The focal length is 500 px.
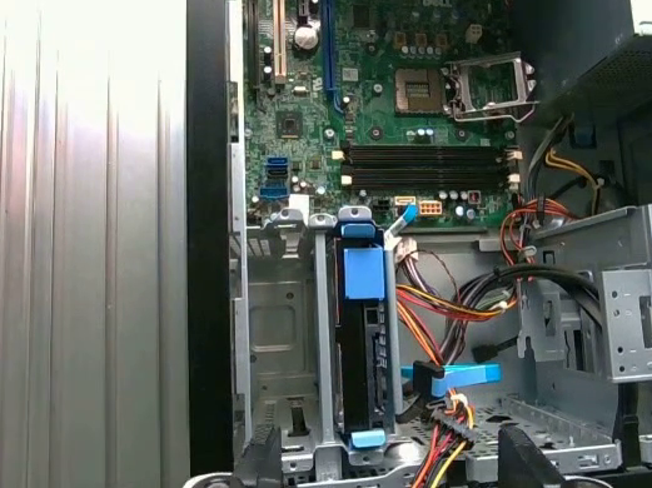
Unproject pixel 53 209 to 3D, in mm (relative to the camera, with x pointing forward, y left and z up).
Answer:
(399, 214, 27)

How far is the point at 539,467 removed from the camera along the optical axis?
0.362 ft

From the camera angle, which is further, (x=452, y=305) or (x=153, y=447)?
(x=153, y=447)

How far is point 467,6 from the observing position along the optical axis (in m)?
0.43

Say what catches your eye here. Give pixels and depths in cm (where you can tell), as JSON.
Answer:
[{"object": "disk", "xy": [362, 359], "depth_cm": 25.3}, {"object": "blue flat cable", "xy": [457, 374]}]

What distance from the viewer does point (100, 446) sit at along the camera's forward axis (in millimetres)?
381

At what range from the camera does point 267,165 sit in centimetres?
39.0

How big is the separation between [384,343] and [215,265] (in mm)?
95

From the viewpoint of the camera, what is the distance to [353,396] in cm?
25.0

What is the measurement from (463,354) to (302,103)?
0.809 feet

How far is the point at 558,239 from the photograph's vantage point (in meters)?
0.36

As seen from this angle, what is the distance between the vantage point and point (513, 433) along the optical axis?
5.11 inches

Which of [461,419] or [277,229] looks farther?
[277,229]

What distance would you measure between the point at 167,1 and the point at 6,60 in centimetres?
13.6

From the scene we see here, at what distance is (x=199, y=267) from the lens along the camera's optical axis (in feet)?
0.76

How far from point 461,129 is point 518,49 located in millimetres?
90

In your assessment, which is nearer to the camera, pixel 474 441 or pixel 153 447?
pixel 474 441

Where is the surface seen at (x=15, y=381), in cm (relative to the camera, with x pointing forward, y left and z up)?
(38.1, 23.2, -10.3)
